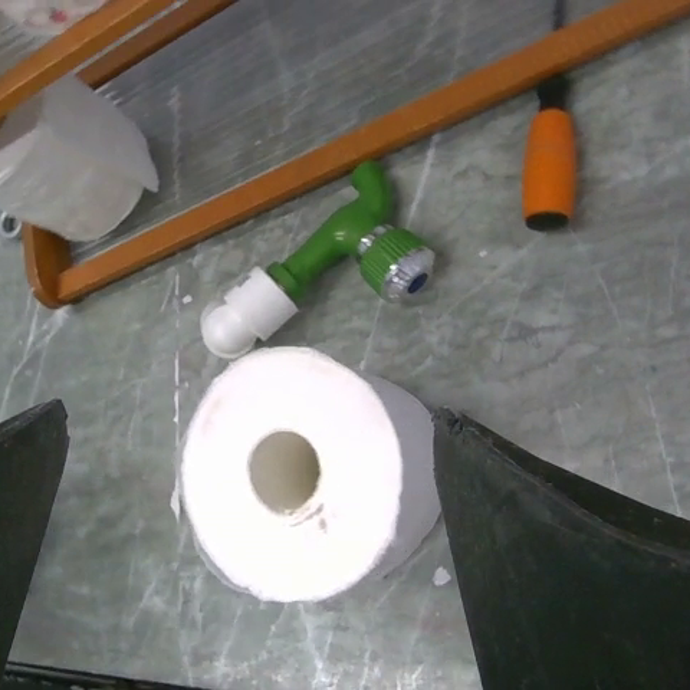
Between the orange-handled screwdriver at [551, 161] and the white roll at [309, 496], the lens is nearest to the white roll.
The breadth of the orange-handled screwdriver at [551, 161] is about 1.0 in.
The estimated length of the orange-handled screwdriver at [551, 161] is 3.4 in.
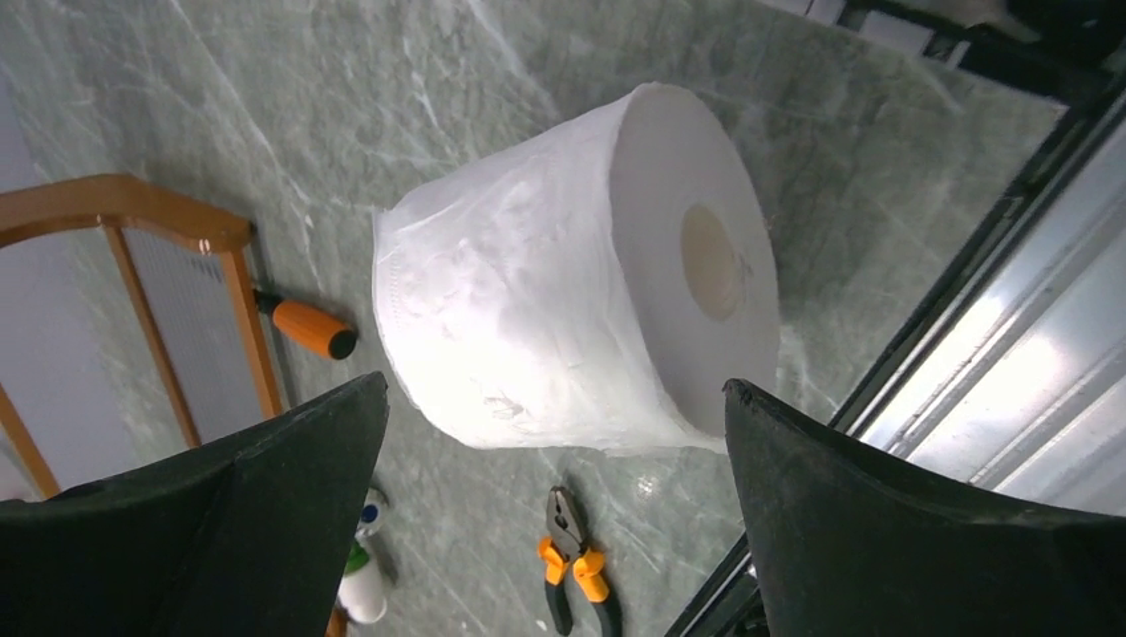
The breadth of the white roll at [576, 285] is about 3.7 in.
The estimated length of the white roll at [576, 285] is 5.2 in.
